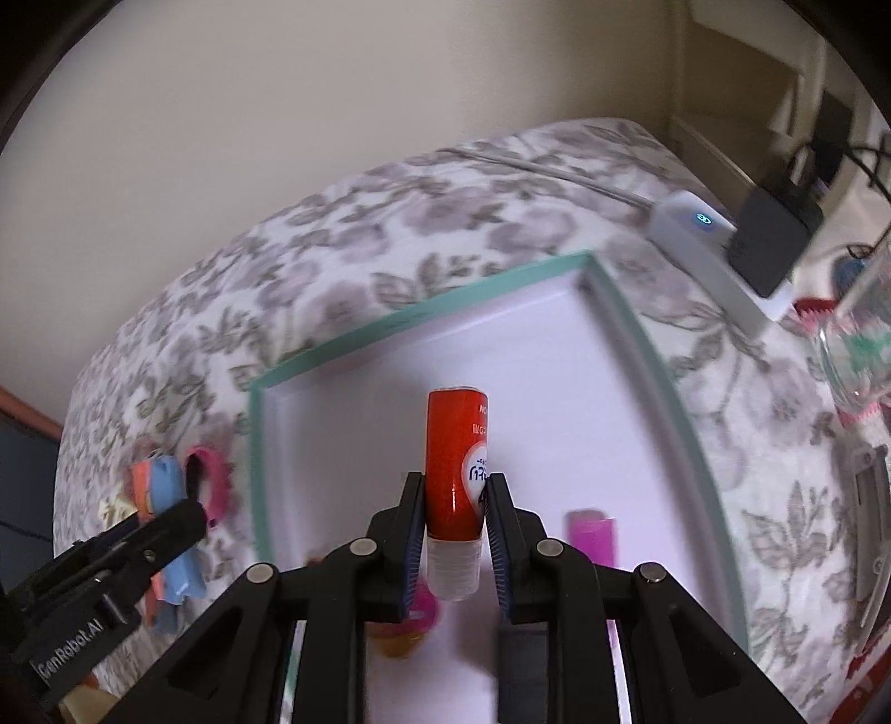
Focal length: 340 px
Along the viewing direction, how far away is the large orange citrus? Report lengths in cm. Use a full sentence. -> I can't see the large orange citrus here.
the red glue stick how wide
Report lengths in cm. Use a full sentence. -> The red glue stick measures 1.8 cm across.
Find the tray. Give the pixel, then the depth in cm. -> (422, 317), 19.4 cm
